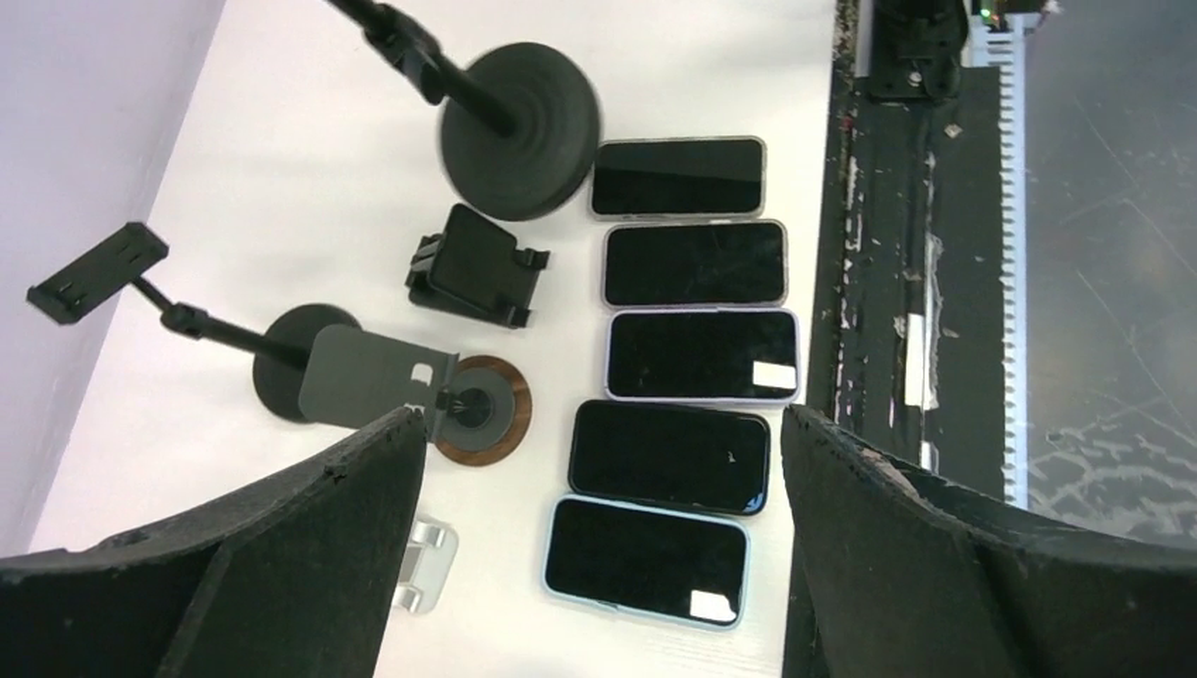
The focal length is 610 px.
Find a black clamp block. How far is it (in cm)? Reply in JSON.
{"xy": [472, 278], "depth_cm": 47.5}
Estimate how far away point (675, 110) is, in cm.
55.1
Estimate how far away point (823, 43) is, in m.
0.537
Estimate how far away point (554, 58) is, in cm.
37.4
